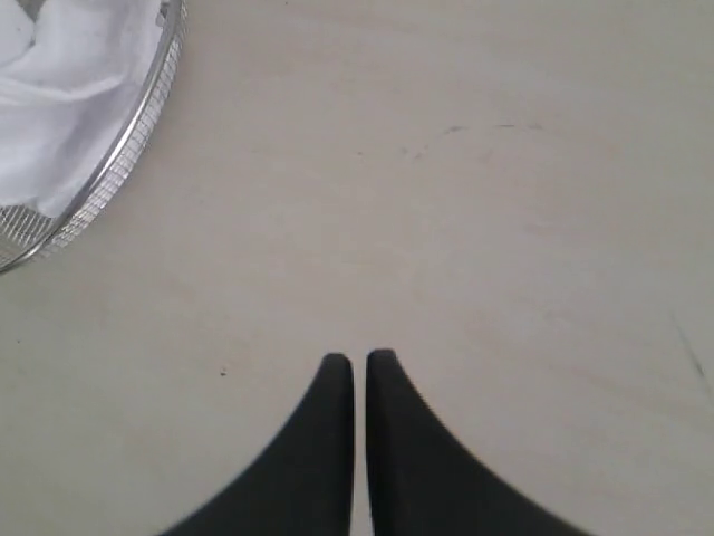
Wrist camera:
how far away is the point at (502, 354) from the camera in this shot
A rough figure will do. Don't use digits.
thirty-one centimetres
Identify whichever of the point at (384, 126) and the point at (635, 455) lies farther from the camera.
the point at (384, 126)
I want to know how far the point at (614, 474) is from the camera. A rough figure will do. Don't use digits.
twenty-eight centimetres
